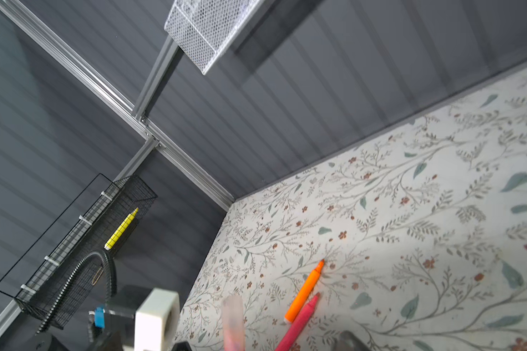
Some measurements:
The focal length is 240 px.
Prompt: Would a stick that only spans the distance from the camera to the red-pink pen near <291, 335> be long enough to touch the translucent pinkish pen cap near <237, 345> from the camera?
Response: Yes.

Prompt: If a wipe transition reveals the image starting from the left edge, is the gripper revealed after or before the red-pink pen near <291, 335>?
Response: Before.

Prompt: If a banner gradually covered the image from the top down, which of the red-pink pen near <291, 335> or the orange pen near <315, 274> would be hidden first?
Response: The orange pen.

